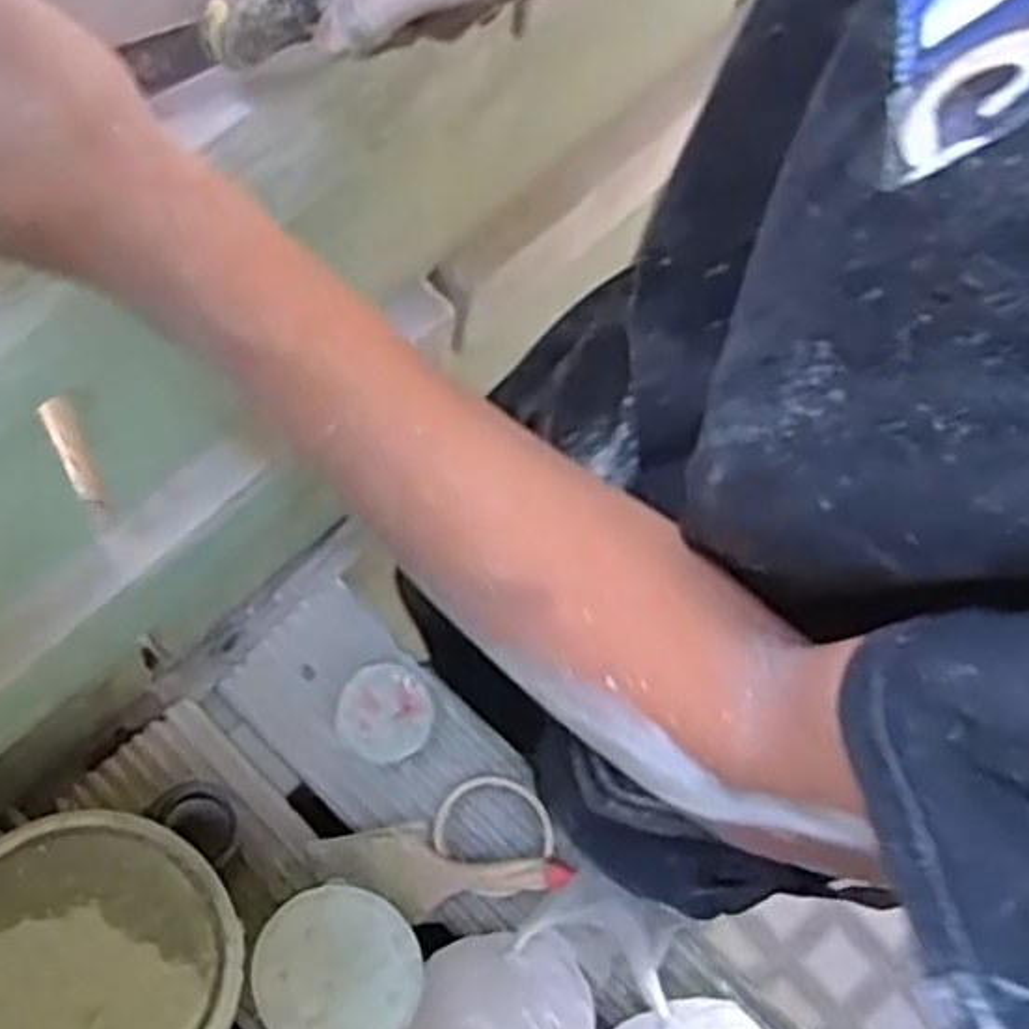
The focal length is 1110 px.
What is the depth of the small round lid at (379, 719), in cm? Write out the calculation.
Edge pixels: (385, 659), (385, 766)
True size ≈ 8.3 cm
Size in pixels = 766 - 659 = 107 px
Distance from the camera = focal length * true size / size in pixels = 1110 * 8.3 / 107 = 86.1 cm
